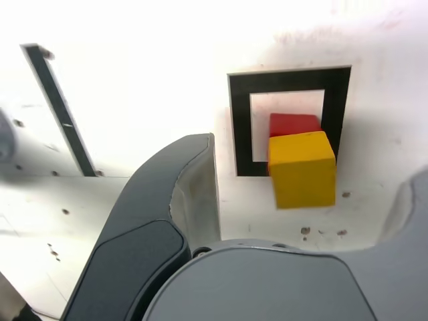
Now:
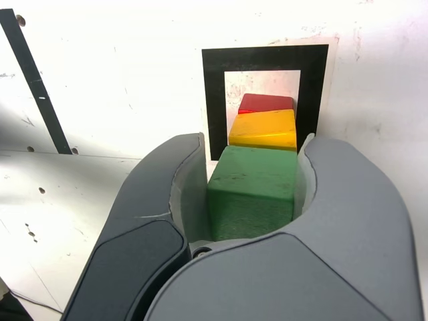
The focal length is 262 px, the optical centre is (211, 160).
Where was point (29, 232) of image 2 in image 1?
[52, 251]
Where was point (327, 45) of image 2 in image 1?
[350, 67]
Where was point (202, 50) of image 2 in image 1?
[228, 75]
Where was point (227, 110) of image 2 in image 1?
[254, 129]
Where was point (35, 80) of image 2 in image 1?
[60, 109]
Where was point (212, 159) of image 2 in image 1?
[238, 175]
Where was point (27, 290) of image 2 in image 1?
[49, 308]
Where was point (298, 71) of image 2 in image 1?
[322, 91]
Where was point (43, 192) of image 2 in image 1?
[67, 213]
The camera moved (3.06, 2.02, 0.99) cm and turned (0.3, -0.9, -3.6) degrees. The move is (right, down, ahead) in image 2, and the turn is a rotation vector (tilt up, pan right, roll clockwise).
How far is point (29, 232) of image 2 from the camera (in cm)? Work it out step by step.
Same point in image 1: (52, 251)
Lens distortion: small
Corrected for the turn = (52, 251) rotated by (-0.3, 0.9, 3.6) degrees = (52, 242)
Disparity in x = 52 - 29 = 23 px
Pixels from centre = 52 - 211 = -159 px
Depth = (focal length · move right - pixels from centre · move ahead) / disparity = (262 · 3.06 - (-159) · 0.99) / 23 = (801.72 - (-157.41)) / 23 = 959.13 / 23 = 41.7 cm
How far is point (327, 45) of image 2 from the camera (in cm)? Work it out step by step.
Same point in image 1: (350, 67)
Lens distortion: small
Corrected for the turn = (350, 67) rotated by (-0.3, 0.9, 3.6) degrees = (361, 77)
Disparity in x = 361 - 327 = 34 px
Pixels from centre = 361 - 211 = 150 px
Depth = (focal length · move right - pixels from centre · move ahead) / disparity = (262 · 3.06 - 150 · 0.99) / 34 = (801.72 - 148.5) / 34 = 653.22 / 34 = 19.2 cm
